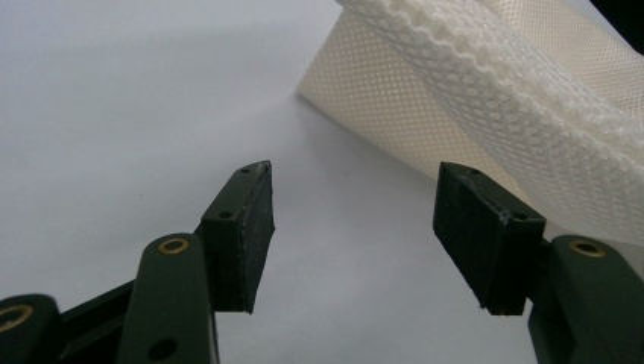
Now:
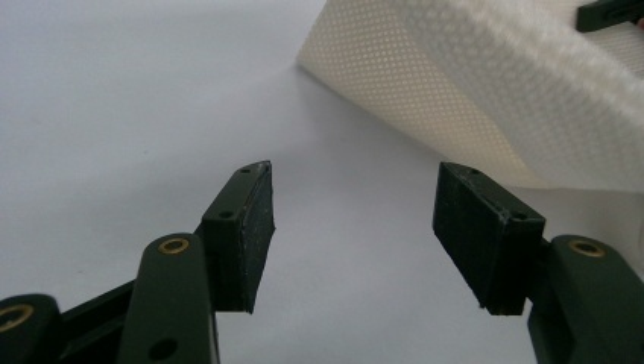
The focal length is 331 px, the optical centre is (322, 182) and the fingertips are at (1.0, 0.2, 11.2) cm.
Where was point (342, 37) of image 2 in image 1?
[345, 68]
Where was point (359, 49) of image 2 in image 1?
[362, 81]
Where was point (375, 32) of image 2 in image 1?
[379, 65]
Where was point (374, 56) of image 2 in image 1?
[377, 88]
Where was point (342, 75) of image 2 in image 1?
[344, 105]
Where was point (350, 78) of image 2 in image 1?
[352, 109]
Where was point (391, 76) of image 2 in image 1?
[395, 108]
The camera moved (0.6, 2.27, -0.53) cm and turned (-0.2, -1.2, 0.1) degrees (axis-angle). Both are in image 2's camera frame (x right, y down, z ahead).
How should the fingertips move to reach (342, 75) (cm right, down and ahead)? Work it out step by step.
In image 1: (344, 105)
Lens distortion: small
Without the rotation = (344, 105) rotated by (0.2, 1.2, -0.1) degrees = (351, 104)
Parallax in y = 104 - 75 = 29 px
Pixels from centre = 104 - 182 = -78 px
Depth = (focal length * move down - pixels from centre * move ahead) / parallax = (331 * 2.27 - (-78) * (-0.53)) / 29 = (751.37 - 41.34) / 29 = 710.03 / 29 = 24.5 cm
Right of the camera = (x - centre x) * depth / focal length = (342 - 322) * 24.5 / 331 = 1.5 cm
Down from the camera = (y - centre y) * depth / focal length = (75 - 182) * 24.5 / 331 = -7.9 cm
From the fingertips = (right, down, depth) - fingertips = (1.5, -7.9, 24.5) - (1.0, 0.2, 11.2) = (0.5, -8.1, 13.3) cm
If I closed now, would that point be between the fingertips? no
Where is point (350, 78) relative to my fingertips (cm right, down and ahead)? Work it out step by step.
In image 1: (352, 109)
Lens distortion: small
Without the rotation = (352, 109) rotated by (0.2, 1.2, -0.1) degrees = (359, 108)
Parallax in y = 108 - 78 = 30 px
Pixels from centre = 108 - 182 = -74 px
Depth = (focal length * move down - pixels from centre * move ahead) / parallax = (331 * 2.27 - (-74) * (-0.53)) / 30 = (751.37 - 39.22) / 30 = 712.15 / 30 = 23.7 cm
Right of the camera = (x - centre x) * depth / focal length = (350 - 322) * 23.7 / 331 = 2.0 cm
Down from the camera = (y - centre y) * depth / focal length = (78 - 182) * 23.7 / 331 = -7.4 cm
From the fingertips = (right, down, depth) - fingertips = (2.0, -7.4, 23.7) - (1.0, 0.2, 11.2) = (1.0, -7.6, 12.5) cm
If I closed now, would that point be between the fingertips? no
